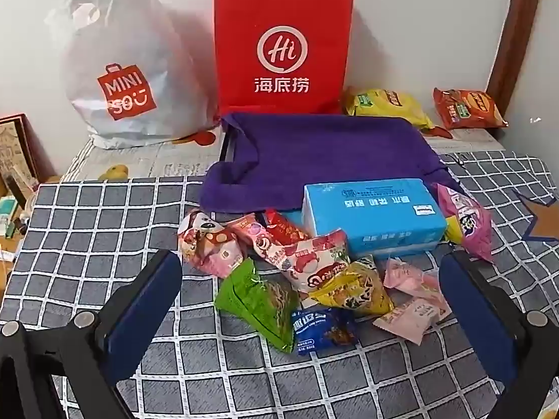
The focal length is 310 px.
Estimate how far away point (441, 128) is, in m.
0.653
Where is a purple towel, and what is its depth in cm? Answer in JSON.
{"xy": [281, 154], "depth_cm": 50.6}
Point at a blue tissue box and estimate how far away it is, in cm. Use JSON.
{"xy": [385, 218], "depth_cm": 32.9}
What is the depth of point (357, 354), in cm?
24.4
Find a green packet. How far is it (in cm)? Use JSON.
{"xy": [265, 304], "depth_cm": 24.6}
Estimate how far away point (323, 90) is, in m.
0.549
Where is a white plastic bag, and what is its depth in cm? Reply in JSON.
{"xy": [130, 82], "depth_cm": 42.9}
